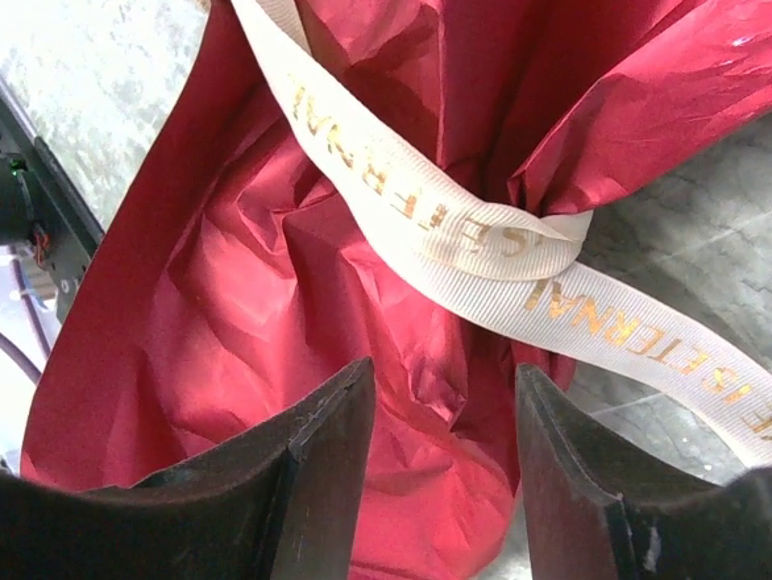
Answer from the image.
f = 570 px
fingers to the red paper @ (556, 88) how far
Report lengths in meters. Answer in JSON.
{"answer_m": 0.074}
